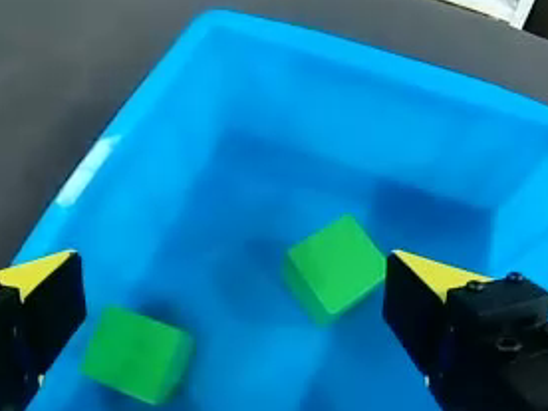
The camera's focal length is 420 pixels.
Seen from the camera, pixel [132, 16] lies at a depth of 26cm.
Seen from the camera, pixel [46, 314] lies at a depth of 9cm.
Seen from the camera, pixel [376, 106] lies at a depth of 17cm.
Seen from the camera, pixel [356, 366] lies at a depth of 17cm.
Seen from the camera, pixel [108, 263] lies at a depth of 15cm.
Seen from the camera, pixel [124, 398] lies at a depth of 16cm.
